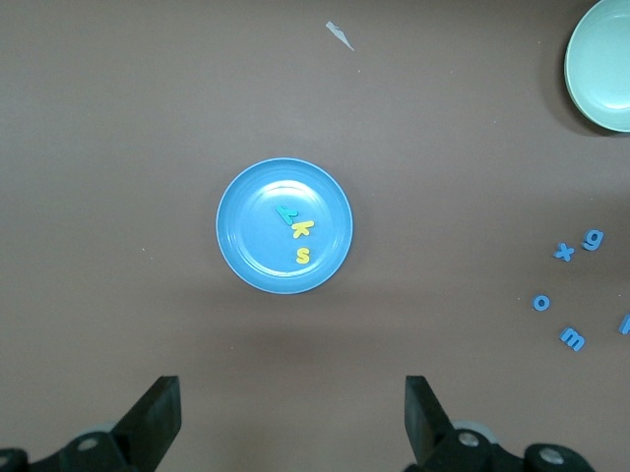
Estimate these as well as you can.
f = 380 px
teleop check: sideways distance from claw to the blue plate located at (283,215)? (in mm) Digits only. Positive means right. -42
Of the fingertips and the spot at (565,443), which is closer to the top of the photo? the fingertips
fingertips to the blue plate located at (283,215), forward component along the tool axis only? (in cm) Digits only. 40.8
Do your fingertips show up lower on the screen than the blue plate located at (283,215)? yes
